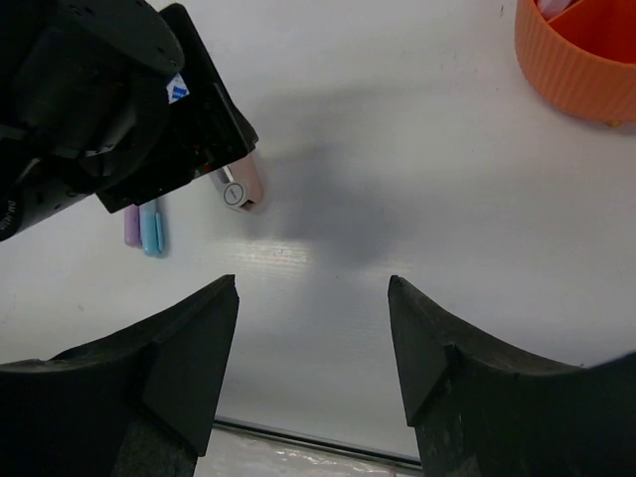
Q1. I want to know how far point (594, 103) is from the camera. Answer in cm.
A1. 25.2

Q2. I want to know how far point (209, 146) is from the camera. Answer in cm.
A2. 24.7

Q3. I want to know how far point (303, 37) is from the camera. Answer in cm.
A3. 38.9

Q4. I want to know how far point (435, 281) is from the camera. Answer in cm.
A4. 31.3

